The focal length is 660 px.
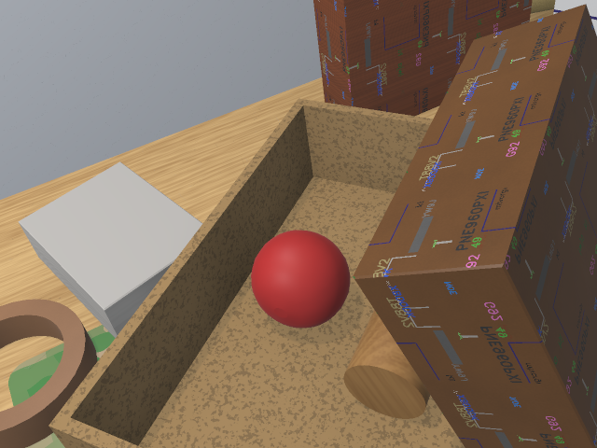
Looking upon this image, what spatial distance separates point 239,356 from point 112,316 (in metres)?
0.088

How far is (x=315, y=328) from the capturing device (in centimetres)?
44.1

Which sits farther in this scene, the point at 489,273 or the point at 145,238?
the point at 145,238

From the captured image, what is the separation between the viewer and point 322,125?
513 mm

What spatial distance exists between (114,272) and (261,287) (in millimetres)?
110

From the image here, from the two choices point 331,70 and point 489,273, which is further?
point 331,70

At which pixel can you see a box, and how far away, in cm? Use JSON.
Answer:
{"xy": [110, 242], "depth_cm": 47.1}

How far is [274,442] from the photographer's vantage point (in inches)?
15.15

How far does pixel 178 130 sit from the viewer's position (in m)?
0.799

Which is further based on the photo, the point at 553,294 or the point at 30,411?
the point at 30,411

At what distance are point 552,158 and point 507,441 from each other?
0.414 feet

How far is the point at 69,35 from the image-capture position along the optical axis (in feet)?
2.210

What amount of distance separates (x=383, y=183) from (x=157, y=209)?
0.179 m

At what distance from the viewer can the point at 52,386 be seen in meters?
0.407

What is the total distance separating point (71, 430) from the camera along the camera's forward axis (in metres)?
0.325

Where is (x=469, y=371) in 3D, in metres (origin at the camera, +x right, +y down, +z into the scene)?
(0.070, 0.060, 0.268)

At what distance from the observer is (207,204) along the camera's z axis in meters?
0.553

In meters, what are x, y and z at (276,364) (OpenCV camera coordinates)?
(-0.014, 0.091, 0.424)
